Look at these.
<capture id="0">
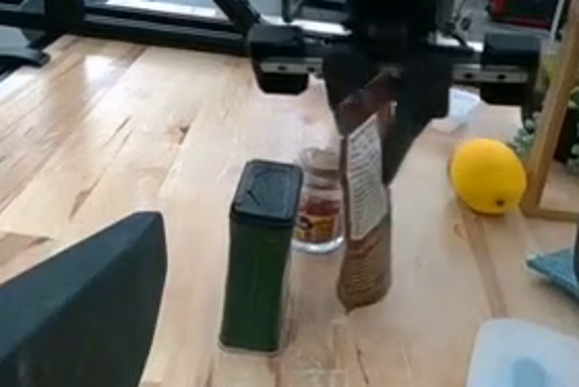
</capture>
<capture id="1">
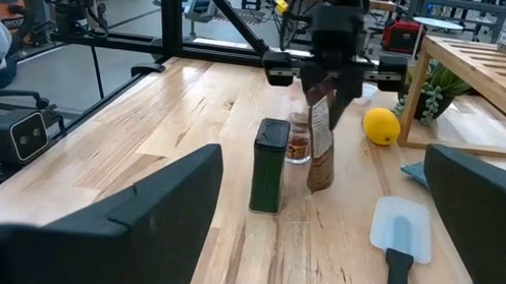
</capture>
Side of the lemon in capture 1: right.
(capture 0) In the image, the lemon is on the right.
